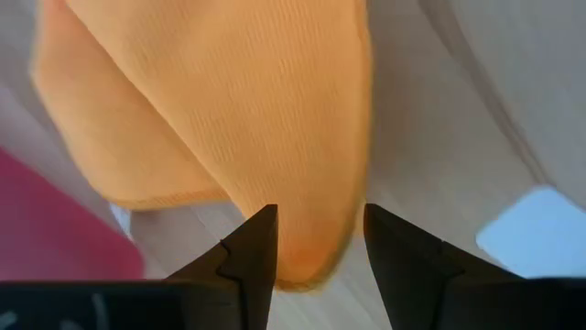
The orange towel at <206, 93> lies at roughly 124 mm from the camera.
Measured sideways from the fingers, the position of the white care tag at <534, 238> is 87 mm right.
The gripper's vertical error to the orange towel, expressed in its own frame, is 42 mm up.
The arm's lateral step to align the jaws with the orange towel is 47 mm left.
